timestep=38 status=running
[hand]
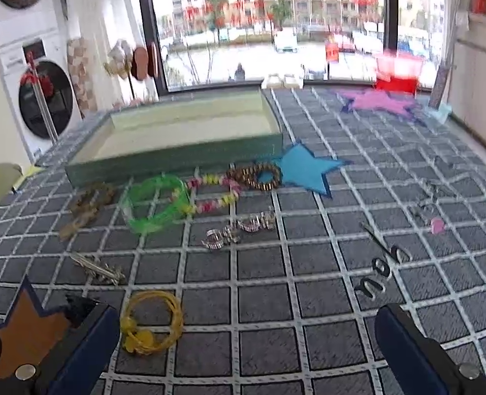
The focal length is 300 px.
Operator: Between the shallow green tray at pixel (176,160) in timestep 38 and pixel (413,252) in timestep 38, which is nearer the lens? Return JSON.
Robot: {"result": "pixel (413,252) in timestep 38"}
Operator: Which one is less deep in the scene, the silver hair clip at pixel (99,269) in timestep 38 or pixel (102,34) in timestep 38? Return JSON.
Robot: {"result": "silver hair clip at pixel (99,269) in timestep 38"}
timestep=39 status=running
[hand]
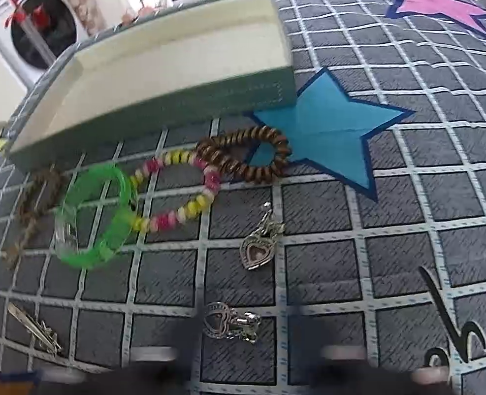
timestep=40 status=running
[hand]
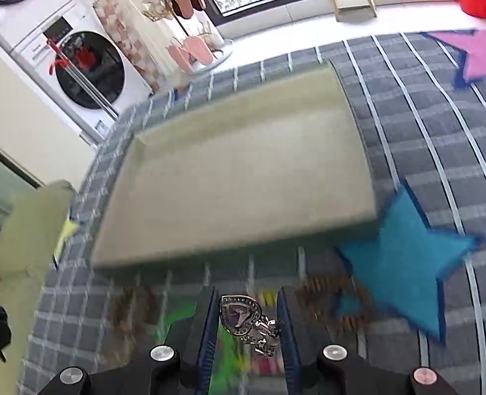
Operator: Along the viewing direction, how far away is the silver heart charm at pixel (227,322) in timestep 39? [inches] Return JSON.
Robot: {"result_in": 5.6}
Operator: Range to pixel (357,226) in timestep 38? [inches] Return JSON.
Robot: {"result_in": 10.3}
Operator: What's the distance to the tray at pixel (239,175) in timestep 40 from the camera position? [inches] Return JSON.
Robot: {"result_in": 12.2}
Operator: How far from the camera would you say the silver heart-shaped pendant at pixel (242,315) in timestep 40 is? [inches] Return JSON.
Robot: {"result_in": 4.9}
